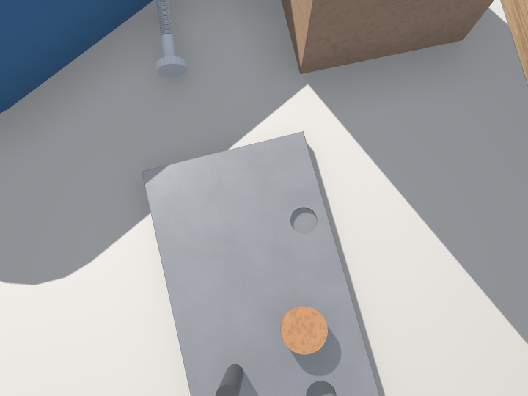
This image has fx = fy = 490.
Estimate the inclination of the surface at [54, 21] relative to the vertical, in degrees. 0
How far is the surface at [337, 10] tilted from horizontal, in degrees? 90
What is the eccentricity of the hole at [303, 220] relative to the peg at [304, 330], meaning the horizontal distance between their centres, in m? 0.064
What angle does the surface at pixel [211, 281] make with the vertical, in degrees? 90
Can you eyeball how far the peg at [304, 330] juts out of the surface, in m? 0.012
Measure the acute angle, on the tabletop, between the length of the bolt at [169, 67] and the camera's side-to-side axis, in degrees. 81
